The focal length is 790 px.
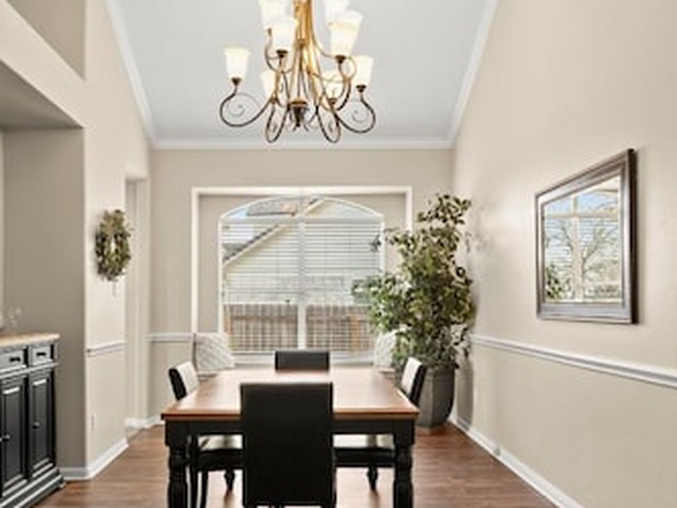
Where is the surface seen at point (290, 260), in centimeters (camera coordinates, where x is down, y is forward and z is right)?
(7, 782, -48)

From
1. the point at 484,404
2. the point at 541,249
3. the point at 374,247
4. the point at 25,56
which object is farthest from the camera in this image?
the point at 374,247

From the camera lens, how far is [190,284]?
7044 millimetres

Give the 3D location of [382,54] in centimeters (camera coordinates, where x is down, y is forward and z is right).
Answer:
(-153, 616, 33)

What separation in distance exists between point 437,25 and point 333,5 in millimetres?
2451

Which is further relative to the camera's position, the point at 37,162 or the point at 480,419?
the point at 480,419

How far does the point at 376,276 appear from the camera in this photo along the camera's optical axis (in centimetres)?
779

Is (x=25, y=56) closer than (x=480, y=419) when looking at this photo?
Yes

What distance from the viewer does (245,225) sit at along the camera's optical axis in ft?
25.5

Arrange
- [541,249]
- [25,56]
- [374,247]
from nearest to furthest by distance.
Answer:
[25,56] < [541,249] < [374,247]

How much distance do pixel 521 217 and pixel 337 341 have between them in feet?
10.4

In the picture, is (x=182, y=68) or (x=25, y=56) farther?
(x=182, y=68)

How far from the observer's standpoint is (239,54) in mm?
3785

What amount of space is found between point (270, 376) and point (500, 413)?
6.25 feet

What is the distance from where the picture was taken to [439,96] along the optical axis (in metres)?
6.65

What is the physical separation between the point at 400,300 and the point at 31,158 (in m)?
3.14

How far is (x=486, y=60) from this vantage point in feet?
19.5

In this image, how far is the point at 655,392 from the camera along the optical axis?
315 cm

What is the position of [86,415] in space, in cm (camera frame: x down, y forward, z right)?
(99, 471, -155)

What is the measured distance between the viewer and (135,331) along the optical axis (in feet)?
22.1

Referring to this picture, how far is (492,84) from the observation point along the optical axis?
19.0ft

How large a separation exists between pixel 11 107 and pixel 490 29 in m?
3.37

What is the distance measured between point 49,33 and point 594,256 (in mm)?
3431
